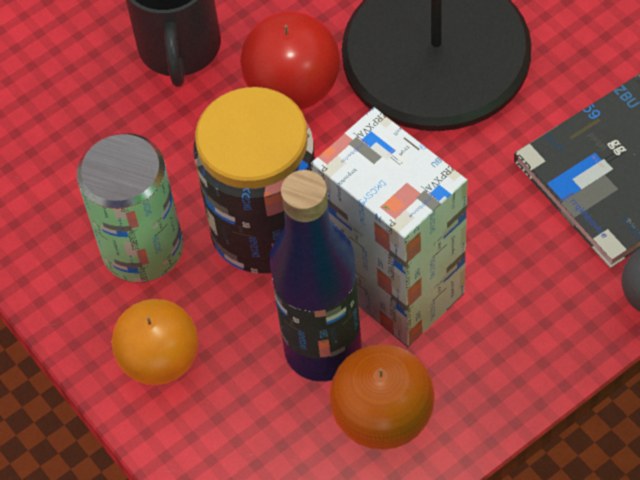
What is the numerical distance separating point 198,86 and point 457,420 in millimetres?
373

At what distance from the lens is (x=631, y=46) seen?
1540 millimetres

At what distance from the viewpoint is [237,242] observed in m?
1.41

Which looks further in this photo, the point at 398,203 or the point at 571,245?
the point at 571,245

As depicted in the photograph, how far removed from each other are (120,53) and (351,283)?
1.239 feet

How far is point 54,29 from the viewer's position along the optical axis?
158.3 cm

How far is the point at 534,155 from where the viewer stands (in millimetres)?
1475

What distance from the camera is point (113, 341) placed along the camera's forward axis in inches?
54.35

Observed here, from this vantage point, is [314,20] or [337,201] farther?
[314,20]

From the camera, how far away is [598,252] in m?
1.44

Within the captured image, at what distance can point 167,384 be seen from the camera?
140.7cm

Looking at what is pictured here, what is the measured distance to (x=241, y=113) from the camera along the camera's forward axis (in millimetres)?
1359

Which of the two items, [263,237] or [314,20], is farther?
[314,20]

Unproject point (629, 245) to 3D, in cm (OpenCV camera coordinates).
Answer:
(24.0, 0.4, 142.9)

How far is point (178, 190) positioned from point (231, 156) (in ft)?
0.54

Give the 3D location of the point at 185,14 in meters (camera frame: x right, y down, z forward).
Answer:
(-0.108, -0.182, 1.483)

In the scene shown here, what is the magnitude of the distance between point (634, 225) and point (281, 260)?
318 millimetres
